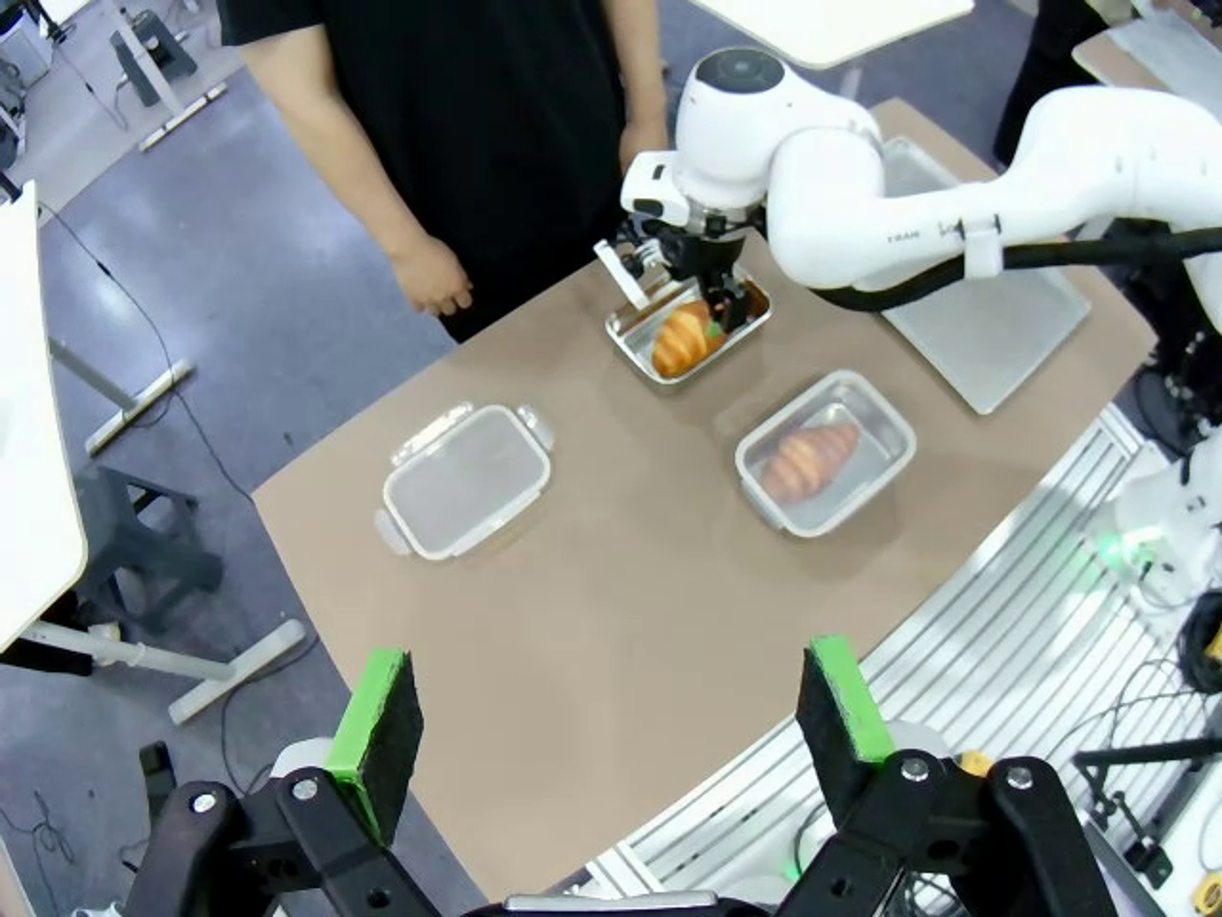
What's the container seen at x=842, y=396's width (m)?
That'd be about 0.138 m.

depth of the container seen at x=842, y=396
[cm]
Looks like 78.2 cm.

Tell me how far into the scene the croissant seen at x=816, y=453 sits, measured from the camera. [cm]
It's about 75.1 cm away.

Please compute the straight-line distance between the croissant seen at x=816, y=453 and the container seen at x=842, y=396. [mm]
Straight line: 87 mm.

